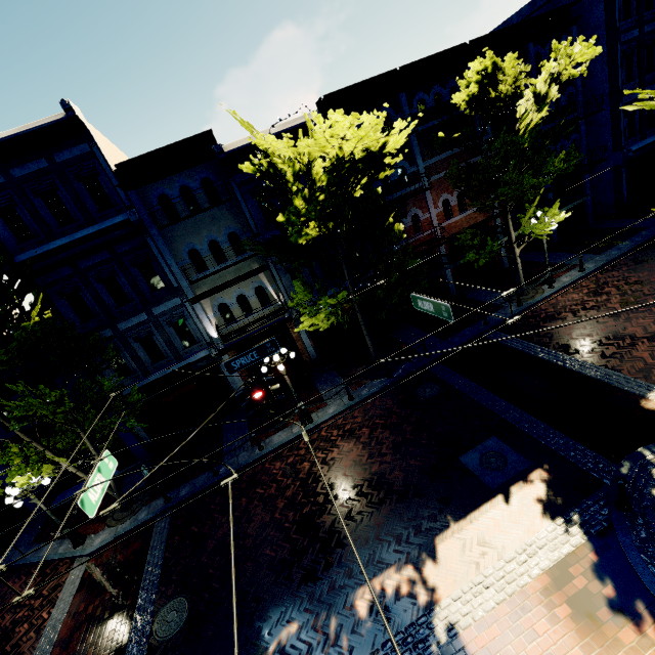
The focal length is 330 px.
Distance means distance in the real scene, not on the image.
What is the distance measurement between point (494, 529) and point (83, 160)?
18404 mm

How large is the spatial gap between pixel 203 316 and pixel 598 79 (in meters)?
26.0

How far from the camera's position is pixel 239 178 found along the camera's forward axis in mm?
14586

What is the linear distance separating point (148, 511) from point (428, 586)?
10.9 meters

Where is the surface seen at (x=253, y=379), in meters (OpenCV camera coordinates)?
(-1.70, 1.18, 7.51)

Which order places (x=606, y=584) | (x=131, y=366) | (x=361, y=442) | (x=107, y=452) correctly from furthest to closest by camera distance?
1. (x=131, y=366)
2. (x=361, y=442)
3. (x=107, y=452)
4. (x=606, y=584)

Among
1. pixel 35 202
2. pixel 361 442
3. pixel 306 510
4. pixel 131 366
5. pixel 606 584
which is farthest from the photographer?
pixel 131 366

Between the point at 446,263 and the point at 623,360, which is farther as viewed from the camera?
the point at 446,263

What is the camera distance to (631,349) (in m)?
11.0

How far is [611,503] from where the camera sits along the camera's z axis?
7.26m

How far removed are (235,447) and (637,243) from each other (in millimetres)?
21942

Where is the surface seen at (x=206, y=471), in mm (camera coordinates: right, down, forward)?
(-5083, 6027, 13727)

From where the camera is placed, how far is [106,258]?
14.2 m

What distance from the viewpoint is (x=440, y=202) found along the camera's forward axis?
59.2ft

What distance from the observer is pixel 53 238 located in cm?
1320

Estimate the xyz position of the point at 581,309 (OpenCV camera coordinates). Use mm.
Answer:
(10811, -761, 13922)

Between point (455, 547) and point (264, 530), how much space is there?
5658 millimetres

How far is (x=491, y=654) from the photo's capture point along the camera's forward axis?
5934mm

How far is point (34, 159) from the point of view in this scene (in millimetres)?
12430

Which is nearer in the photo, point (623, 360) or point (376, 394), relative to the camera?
point (623, 360)

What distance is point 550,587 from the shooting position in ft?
21.1

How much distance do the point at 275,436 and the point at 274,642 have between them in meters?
7.09
